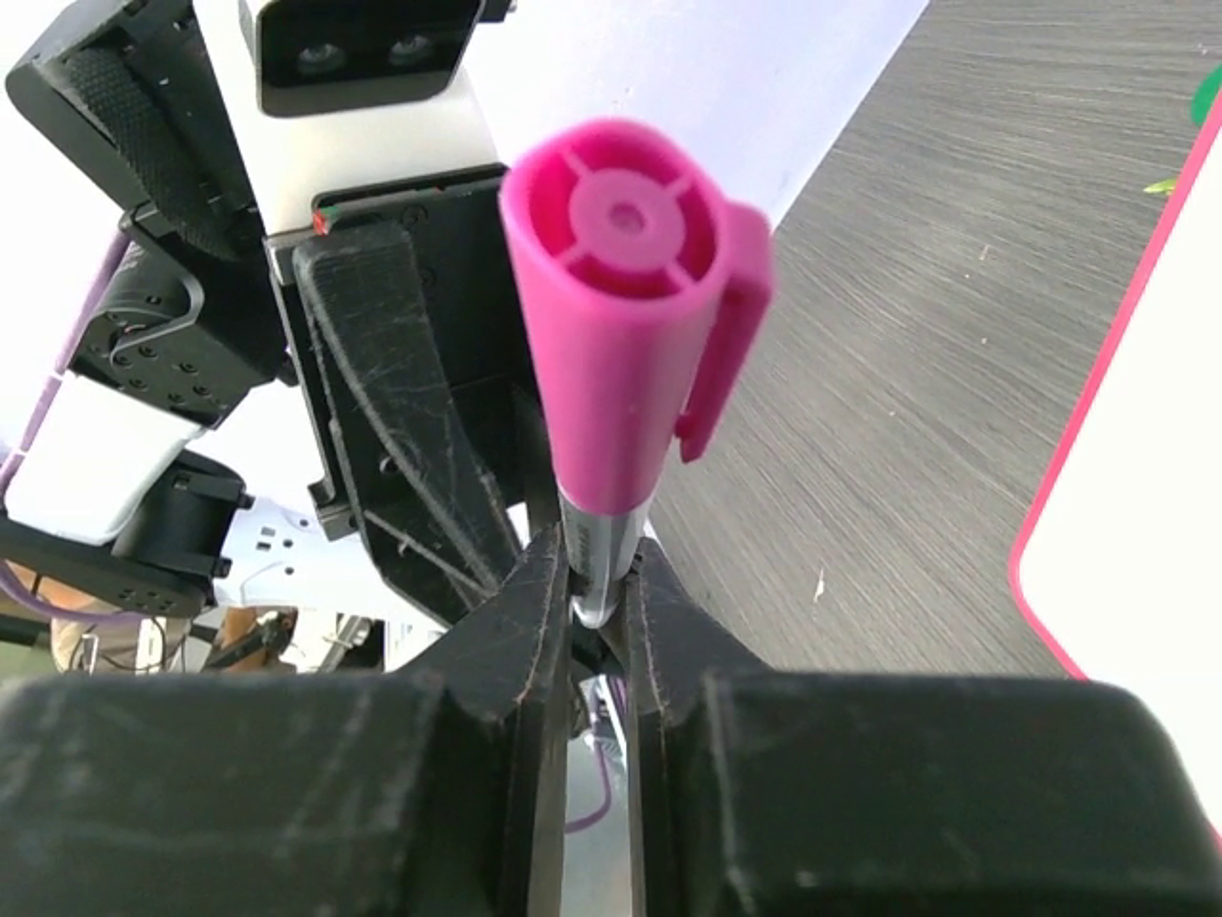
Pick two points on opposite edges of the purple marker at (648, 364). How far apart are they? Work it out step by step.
Physical size: about 2.0 cm
Edges: (538, 385), (749, 346)
Apparent size = sqrt((749 - 538)^2 + (385 - 346)^2) = 215 px
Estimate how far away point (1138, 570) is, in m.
0.290
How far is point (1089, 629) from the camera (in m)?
0.315
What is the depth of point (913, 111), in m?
0.595
